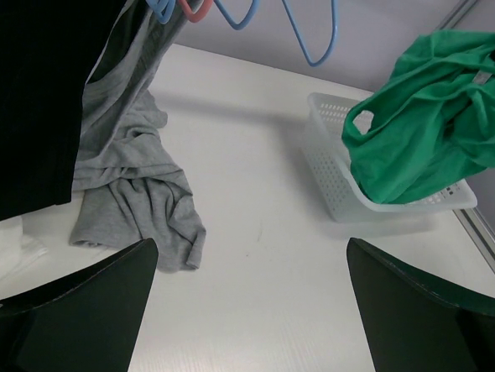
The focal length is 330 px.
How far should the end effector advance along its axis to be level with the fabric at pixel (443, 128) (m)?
0.281 m
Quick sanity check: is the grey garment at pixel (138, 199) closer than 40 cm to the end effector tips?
yes
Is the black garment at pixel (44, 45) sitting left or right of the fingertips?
left
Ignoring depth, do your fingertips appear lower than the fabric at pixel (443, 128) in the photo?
yes
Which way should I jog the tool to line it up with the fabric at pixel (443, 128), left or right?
right
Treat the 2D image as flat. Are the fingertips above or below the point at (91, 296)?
above
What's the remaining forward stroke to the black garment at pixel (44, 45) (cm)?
15.6 cm
